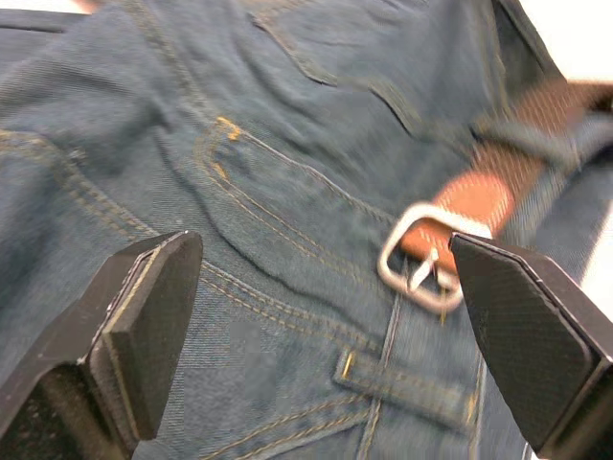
Relative to the camera, the buckle at pixel (x=421, y=258) sits at a depth of 0.198 m.
The distance from the camera to the spot at pixel (x=511, y=311) is 0.076 m.
Comparing the spot at pixel (x=315, y=128) and the spot at pixel (x=427, y=53), the smaller distance from the camera belongs to the spot at pixel (x=315, y=128).
Checking the spot at pixel (x=220, y=401) against the spot at pixel (x=318, y=292), the one with less depth is the spot at pixel (x=220, y=401).
The distance separating the buckle at pixel (x=421, y=258) and the spot at pixel (x=315, y=128) is roughly 0.099 m.
Looking at the spot at pixel (x=433, y=437) and the spot at pixel (x=524, y=318), what sits nearer the lens is the spot at pixel (x=524, y=318).
